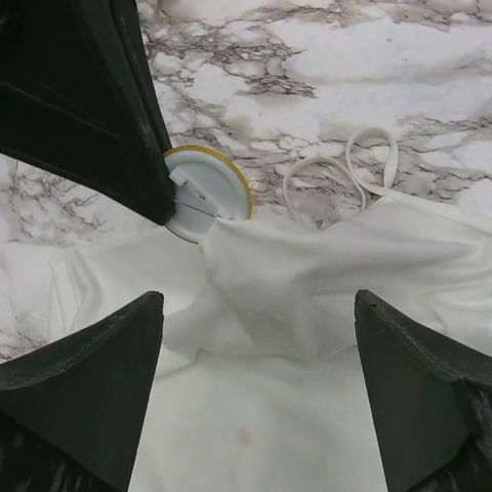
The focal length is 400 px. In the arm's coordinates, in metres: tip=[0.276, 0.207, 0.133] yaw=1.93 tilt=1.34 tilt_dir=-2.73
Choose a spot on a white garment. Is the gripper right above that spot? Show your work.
White garment: at (264, 412)
Going straight down, the gripper lands at: (308, 360)
Error right in the image ≈ -0.029 m
Error up in the image ≈ -0.029 m
Image right, in the arm's axes = (cos(yaw), sin(yaw)) = (cos(1.93), sin(1.93)) = (-0.352, 0.936)
Image up, in the arm's axes = (-sin(yaw), cos(yaw)) = (-0.936, -0.352)
Move = error right × image right + error up × image up = -0.029 × (-0.352, 0.936) + (-0.029) × (-0.936, -0.352) = (0.037, -0.017) m
Goal = tip + move = (0.276, 0.207) + (0.037, -0.017) = (0.313, 0.190) m
Distance to move = √(0.037² + (-0.017)²) = 0.041 m
Lined up (within 0.02 m)? 0.041 ≥ 0.02, so no
